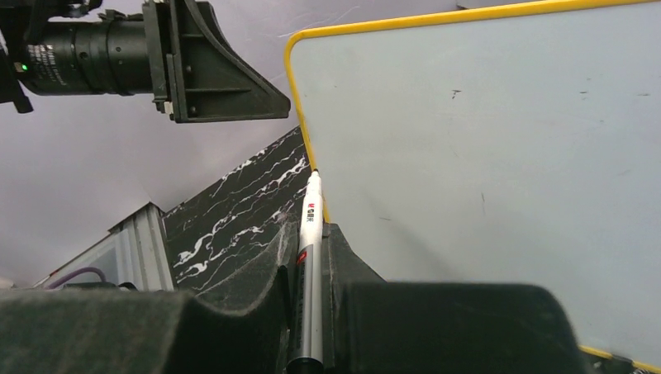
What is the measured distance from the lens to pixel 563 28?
7.35 inches

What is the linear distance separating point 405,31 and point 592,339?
0.949 ft

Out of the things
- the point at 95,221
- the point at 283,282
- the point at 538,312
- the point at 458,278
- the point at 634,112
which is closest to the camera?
the point at 538,312

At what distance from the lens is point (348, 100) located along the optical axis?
28.6 centimetres

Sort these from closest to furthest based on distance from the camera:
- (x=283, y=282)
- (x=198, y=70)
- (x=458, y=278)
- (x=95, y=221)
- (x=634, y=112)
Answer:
(x=283, y=282) → (x=634, y=112) → (x=198, y=70) → (x=458, y=278) → (x=95, y=221)

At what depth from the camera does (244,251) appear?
532 millimetres

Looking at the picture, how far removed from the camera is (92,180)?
602 millimetres

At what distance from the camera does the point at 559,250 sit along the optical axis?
256 millimetres

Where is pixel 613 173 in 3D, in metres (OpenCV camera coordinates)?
(0.166, -0.008, 0.208)

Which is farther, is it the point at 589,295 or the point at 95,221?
the point at 95,221

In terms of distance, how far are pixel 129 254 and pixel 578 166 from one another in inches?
25.92

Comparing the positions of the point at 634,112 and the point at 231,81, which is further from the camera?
the point at 231,81

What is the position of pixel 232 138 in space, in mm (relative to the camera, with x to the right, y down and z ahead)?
(-187, -93, 685)

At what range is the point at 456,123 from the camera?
0.822ft

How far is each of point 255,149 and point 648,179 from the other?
1.907ft

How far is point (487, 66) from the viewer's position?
0.715 ft

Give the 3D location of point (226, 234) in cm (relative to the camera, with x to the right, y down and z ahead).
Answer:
(-16.5, 7.5, 56.9)

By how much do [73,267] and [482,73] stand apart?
2.457ft

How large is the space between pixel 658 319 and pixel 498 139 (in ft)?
0.576

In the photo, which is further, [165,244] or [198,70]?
[165,244]

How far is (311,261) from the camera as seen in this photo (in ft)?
0.367

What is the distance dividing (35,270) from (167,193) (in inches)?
10.61

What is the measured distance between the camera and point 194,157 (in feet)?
2.195
